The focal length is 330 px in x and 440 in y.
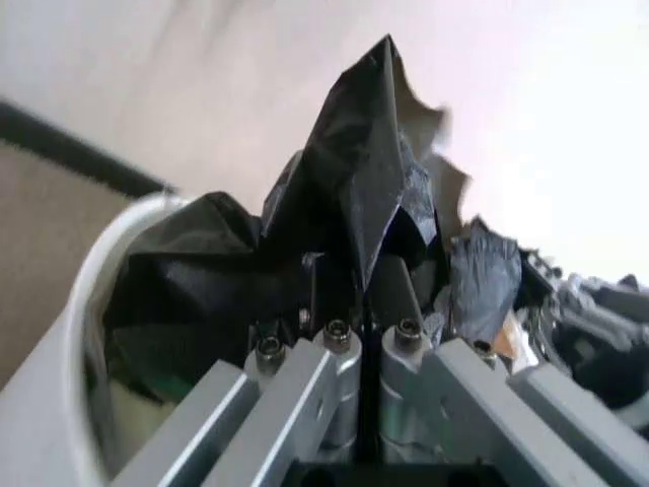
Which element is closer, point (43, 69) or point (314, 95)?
point (43, 69)

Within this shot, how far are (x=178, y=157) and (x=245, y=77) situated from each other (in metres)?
0.176

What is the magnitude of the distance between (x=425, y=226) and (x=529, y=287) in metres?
0.215

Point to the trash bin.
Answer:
(72, 366)

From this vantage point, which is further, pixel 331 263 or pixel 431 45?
pixel 431 45

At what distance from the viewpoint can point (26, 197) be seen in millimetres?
436

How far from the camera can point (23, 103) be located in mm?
445

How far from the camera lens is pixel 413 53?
569 millimetres

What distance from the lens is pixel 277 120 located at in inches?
23.35

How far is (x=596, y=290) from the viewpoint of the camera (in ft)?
0.852

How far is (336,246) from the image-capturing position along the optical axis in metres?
0.128

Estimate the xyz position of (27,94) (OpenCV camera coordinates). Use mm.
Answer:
(-397, -153, 439)

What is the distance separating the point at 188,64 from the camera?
47.4cm

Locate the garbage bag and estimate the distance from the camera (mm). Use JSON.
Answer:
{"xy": [369, 153], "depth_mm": 122}

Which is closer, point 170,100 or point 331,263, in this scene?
point 331,263

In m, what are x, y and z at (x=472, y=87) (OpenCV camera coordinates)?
(0.308, -0.243, 0.668)

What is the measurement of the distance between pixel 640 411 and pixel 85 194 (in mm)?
675

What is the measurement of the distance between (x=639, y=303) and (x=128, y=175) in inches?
26.21

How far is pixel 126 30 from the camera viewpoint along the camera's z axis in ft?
1.376
